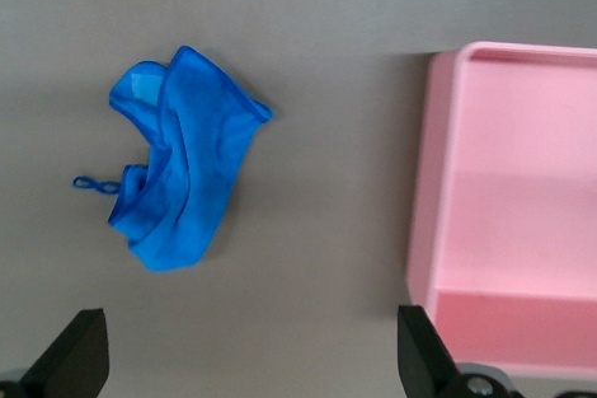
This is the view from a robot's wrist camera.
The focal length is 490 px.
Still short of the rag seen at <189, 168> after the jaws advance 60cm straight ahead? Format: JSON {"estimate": false}
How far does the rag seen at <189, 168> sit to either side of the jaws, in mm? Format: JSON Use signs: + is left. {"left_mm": 66}
